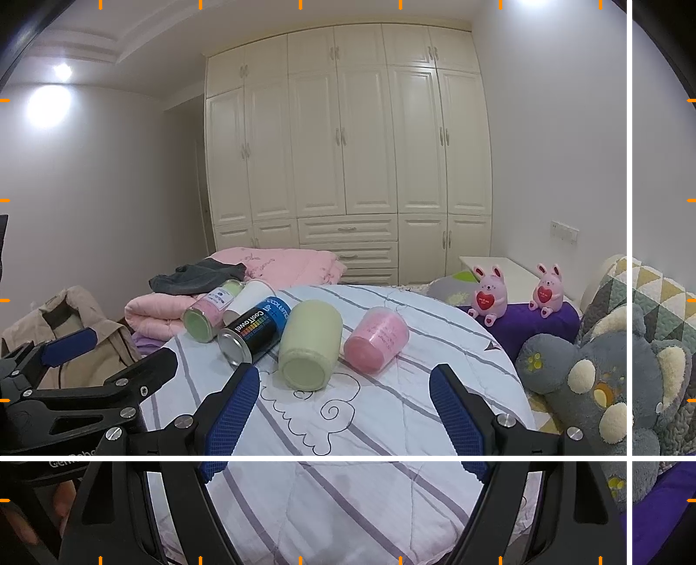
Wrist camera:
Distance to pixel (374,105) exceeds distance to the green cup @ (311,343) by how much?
1.35 m farther.
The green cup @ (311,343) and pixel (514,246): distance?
Somewhere around 1.80 m.
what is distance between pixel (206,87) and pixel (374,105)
Just about 1.54 m.
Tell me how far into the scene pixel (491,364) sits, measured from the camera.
Somewhere near 0.31 m.
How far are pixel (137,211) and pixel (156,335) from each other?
Around 2.08 m, point to point.
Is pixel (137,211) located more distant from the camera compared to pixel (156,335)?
yep
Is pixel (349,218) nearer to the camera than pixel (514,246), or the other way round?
I'd say pixel (514,246).
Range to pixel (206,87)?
Looks like 1.63 m.
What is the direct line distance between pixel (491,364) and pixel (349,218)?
That's roughly 1.86 m.
